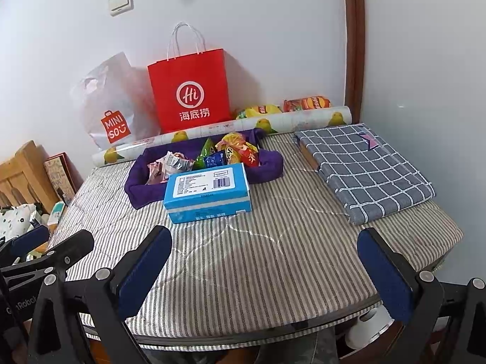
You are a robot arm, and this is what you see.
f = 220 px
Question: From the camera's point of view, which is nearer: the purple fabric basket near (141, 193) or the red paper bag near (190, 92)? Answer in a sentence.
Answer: The purple fabric basket sits closer.

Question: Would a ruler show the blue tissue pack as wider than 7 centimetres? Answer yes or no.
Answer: Yes.

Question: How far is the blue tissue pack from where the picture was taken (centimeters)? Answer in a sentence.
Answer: The blue tissue pack sits about 36.7 centimetres away.

